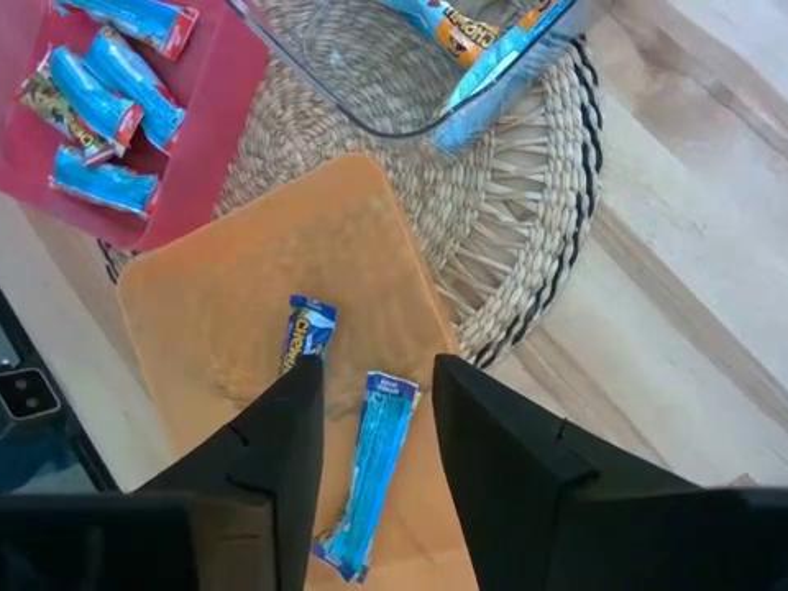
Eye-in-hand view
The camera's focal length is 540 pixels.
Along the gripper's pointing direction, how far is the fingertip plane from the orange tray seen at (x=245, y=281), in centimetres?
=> About 26.8 cm
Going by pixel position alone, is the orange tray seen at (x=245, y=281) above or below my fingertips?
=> Above
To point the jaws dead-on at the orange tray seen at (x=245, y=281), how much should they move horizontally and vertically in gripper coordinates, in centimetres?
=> 7.8 cm to the left and 7.2 cm down
